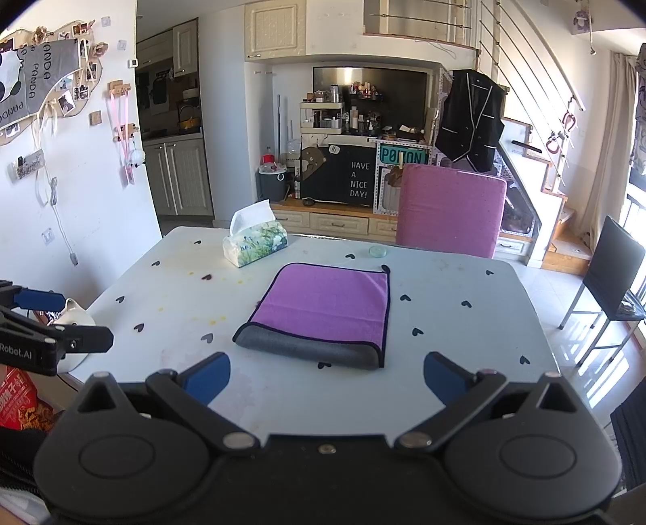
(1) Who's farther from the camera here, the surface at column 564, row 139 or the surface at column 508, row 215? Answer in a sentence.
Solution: In terms of distance to the camera, between the surface at column 564, row 139 and the surface at column 508, row 215 the larger belongs to the surface at column 508, row 215.
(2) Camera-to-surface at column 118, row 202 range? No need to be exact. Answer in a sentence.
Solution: Measured from the camera, the surface at column 118, row 202 is 4 feet away.
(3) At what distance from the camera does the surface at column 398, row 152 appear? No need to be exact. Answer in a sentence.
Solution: The camera is separated from the surface at column 398, row 152 by 7 feet.
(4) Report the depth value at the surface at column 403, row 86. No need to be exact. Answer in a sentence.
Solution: Looking through the camera, the surface at column 403, row 86 is about 7 feet away.
